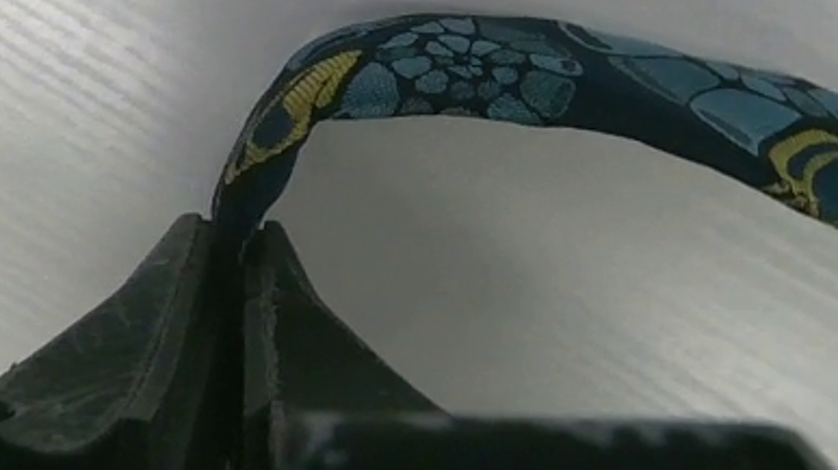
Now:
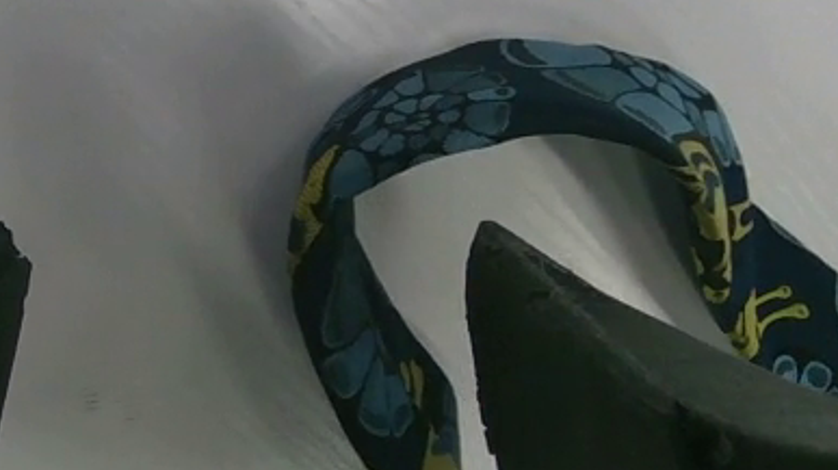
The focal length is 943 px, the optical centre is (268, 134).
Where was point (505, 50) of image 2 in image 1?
moved
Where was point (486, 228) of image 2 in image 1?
on the gripper
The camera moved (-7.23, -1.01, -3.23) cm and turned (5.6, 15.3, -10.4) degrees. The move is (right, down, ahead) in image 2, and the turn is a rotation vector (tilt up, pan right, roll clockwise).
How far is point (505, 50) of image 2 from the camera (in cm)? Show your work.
In image 1: it moved, so can't triangulate
Depth ≈ 16.9 cm
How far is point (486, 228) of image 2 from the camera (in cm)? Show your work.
In image 1: it moves with the camera, so can't triangulate
Depth ≈ 13.9 cm
